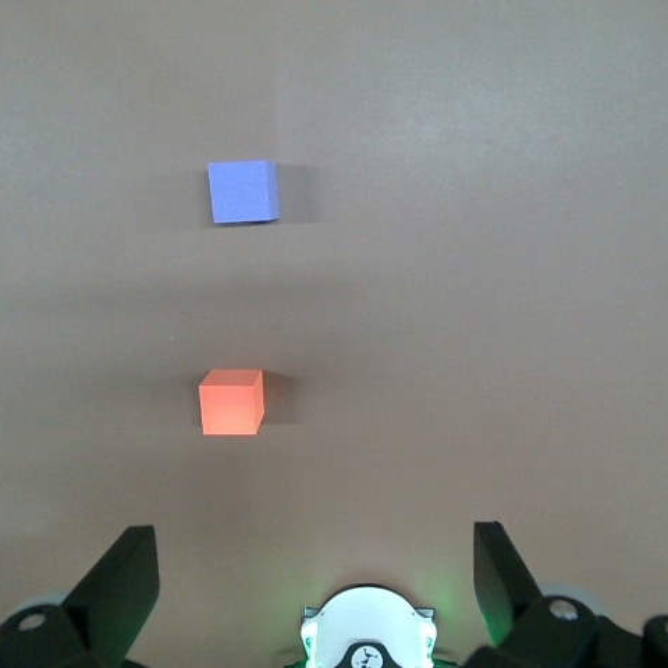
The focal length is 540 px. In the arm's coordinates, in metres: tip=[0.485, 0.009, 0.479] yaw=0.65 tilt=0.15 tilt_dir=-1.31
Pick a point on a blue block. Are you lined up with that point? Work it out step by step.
Blue block: pixel (244, 187)
Spot straight below the gripper: (361, 284)
Offset right in the picture ≈ -0.116 m
Offset up in the picture ≈ 0.110 m
Picture right, in the arm's axes = (cos(yaw), sin(yaw)) = (cos(0.65), sin(0.65)) = (0.796, 0.605)
Picture up, in the arm's axes = (-sin(yaw), cos(yaw)) = (-0.605, 0.796)
Move = offset right × picture right + offset up × picture up = -0.116 × (0.796, 0.605) + 0.110 × (-0.605, 0.796) = (-0.159, 0.017) m
New position = tip + move = (0.485, 0.009) + (-0.159, 0.017) = (0.326, 0.026) m
Distance to move = √((-0.159)² + 0.017²) = 0.160 m
Lined up (within 0.02 m)? 0.160 ≥ 0.02, so no
